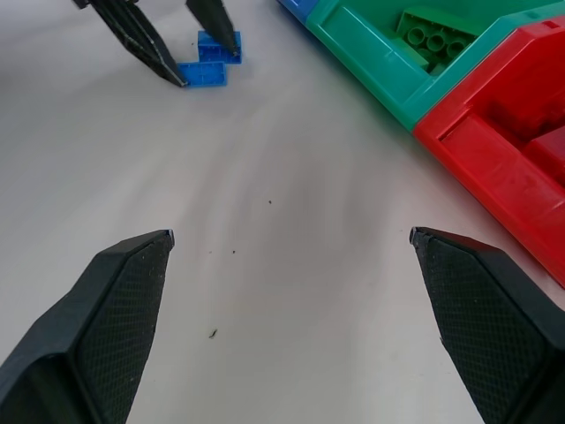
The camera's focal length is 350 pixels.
need width of the blue block at [208, 74]
Answer in mm. Roughly is fine. about 15 millimeters
Which is closer to the camera if you compare the blue block at [208, 74] and the red block at [507, 105]? the red block
Give me the longest visible dimension of the blue block at [208, 74]. Answer in mm. Roughly is fine. about 29 millimeters
